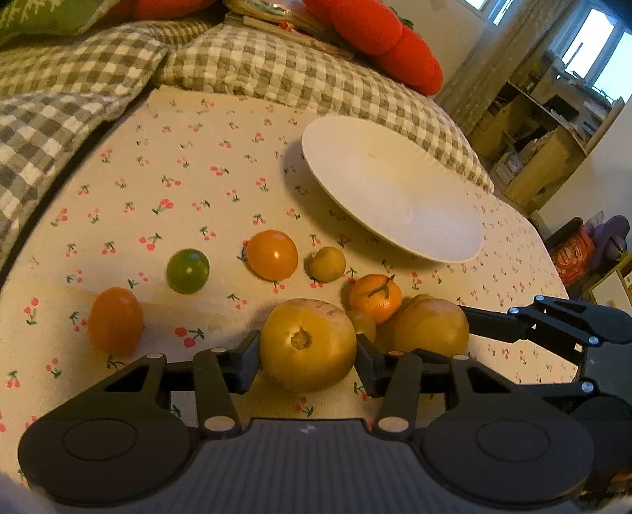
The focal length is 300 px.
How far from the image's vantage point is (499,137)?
6.051ft

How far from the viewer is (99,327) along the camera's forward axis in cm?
12.2

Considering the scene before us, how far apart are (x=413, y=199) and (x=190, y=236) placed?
0.797 ft

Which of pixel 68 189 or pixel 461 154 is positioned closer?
pixel 68 189

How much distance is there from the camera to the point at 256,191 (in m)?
0.25

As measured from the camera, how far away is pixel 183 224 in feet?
0.67

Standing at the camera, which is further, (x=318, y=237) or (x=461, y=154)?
(x=461, y=154)

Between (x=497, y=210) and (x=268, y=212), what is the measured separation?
0.46 meters

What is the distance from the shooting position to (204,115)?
0.29 meters

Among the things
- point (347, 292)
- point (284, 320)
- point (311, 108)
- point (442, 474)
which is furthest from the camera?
point (311, 108)

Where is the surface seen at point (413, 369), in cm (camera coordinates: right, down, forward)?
(3.5, 3.2, 8.7)

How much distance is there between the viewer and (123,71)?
0.22 meters

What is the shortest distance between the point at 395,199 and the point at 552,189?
7.118ft

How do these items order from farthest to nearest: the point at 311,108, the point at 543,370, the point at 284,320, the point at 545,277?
the point at 545,277
the point at 311,108
the point at 543,370
the point at 284,320

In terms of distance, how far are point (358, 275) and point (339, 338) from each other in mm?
110

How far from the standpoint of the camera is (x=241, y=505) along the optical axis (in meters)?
0.04

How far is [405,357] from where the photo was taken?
3.80 inches

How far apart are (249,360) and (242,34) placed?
454 mm

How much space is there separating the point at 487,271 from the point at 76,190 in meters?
0.45

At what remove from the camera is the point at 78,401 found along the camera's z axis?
5.5cm

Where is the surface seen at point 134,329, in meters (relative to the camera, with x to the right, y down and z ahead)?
(-0.091, 0.031, 0.135)

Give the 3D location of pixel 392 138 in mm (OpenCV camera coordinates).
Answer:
(107, -164, 330)
